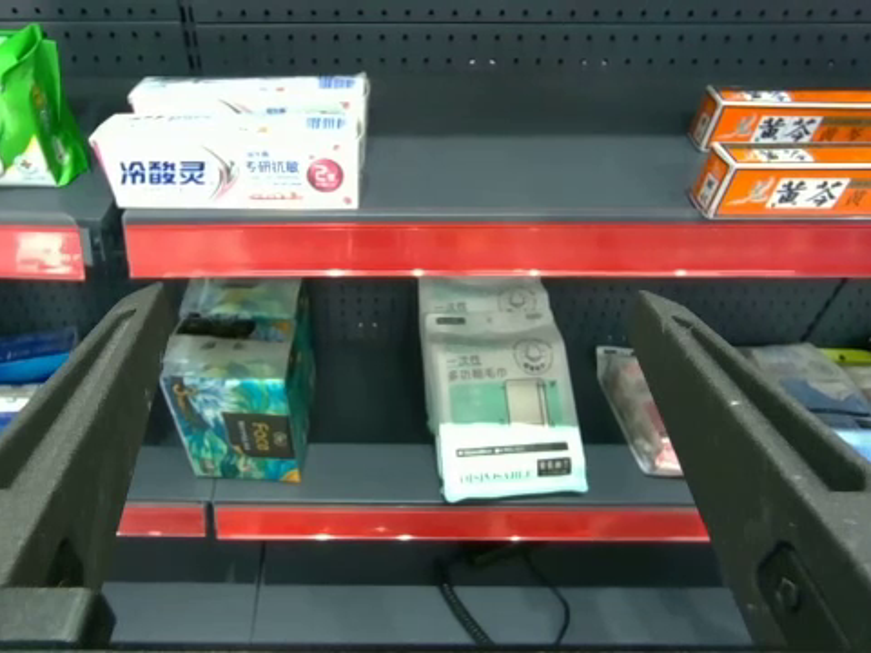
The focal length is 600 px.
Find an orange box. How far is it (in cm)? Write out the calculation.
Position in the image: (761, 180)
Edge pixels: (814, 144), (814, 216)
Span in the image = 216 − 144 = 72 px
True span ≈ 5.2 cm
Depth = focal length × true span / span in the image = 600 × 5.2 / 72 = 43.3 cm
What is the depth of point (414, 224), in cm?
44.2
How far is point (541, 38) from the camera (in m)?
0.625
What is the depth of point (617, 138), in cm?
53.9
